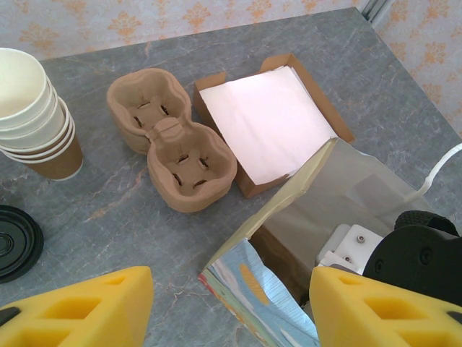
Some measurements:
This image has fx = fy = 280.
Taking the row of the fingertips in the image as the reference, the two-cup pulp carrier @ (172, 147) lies above it.
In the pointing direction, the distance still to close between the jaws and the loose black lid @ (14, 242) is 20.3 centimetres.
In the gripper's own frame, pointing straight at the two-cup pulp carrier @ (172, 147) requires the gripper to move down.
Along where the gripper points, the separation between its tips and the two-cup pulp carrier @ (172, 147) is 29.7 centimetres.
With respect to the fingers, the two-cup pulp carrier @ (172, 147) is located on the left.
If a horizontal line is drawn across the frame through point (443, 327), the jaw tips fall above it.
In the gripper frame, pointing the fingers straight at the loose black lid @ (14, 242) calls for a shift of 26.7 centimetres to the left and 15.5 centimetres down.
